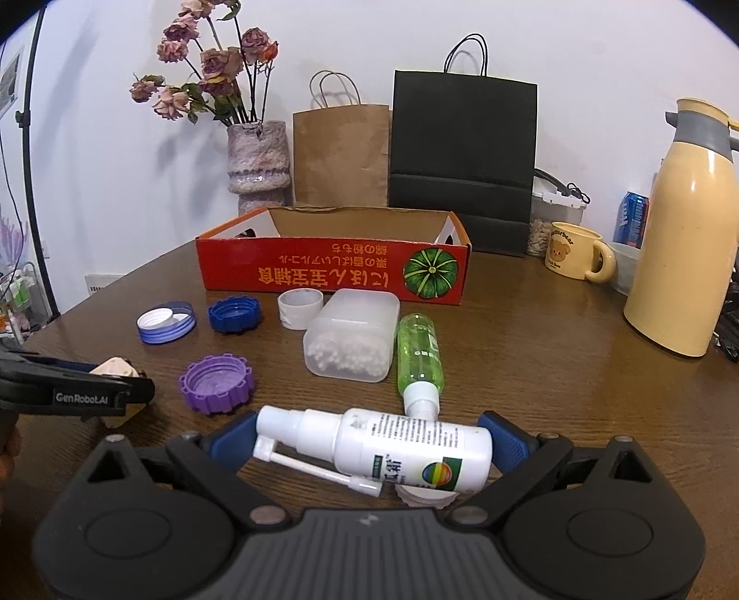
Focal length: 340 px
Is the distance from the camera to pixel x=545, y=93 smaller than the distance from the camera to pixel x=154, y=154? Write 1 for yes and 0 for no.
1
How much distance separates the camera from pixel x=352, y=158? Say it as you would aloud.
twenty-four inches
How far does the camera sit from pixel x=114, y=219? Say it as you would aloud.
thirty-four inches
closer to camera: pixel x=336, y=426 or pixel x=338, y=325?
pixel x=336, y=426
Camera distance of pixel x=379, y=368? Say it as you would aloud.
ten inches
how far pixel x=336, y=426 from pixel x=545, y=93
Say it as you would aloud.
thirty inches
